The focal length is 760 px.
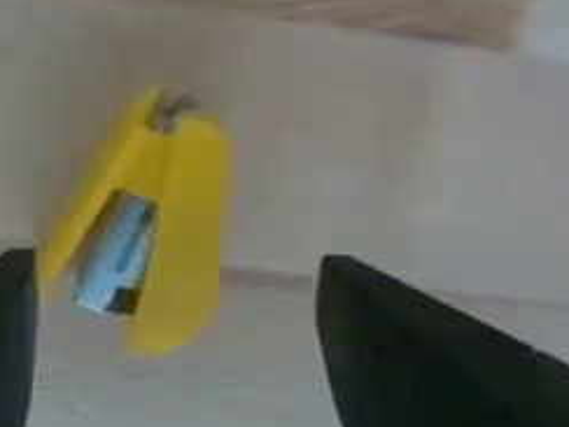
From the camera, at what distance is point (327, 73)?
127mm

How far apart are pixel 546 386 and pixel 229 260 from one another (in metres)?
0.069

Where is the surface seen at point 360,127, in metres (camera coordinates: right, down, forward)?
(0.012, -0.015, 0.133)

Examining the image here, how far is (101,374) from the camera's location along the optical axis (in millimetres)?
140

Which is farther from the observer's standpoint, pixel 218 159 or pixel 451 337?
pixel 218 159

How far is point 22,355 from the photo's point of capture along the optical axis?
9.1 cm

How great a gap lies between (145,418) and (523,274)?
0.075 m

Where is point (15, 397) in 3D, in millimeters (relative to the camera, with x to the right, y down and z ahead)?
(-32, 22, 88)

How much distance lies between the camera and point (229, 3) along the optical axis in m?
0.119

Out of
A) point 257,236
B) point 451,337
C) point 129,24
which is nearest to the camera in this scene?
point 451,337

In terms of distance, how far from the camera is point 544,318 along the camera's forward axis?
6.18 inches

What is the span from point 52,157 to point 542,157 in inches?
3.31

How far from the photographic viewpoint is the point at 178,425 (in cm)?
14.8

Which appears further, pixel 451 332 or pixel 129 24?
pixel 129 24

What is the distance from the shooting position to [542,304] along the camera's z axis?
15.6 centimetres

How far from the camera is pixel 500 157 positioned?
0.141m

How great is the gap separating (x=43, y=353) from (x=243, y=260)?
0.133 ft

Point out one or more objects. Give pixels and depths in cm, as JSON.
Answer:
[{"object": "small yellow staple remover", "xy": [143, 225], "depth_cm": 11.7}]
